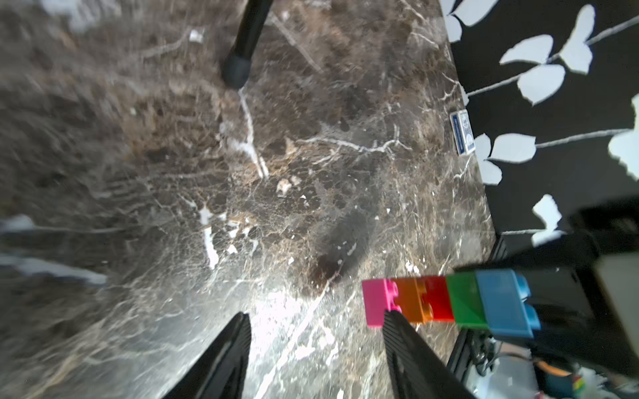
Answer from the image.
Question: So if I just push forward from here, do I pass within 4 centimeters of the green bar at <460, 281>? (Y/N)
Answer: N

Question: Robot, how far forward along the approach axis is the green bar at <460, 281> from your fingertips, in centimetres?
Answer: Around 5.1 centimeters to go.

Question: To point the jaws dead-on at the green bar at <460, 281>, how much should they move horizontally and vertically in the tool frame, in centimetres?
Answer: It's 10.2 centimeters to the right and 3.4 centimeters down in the gripper's frame.

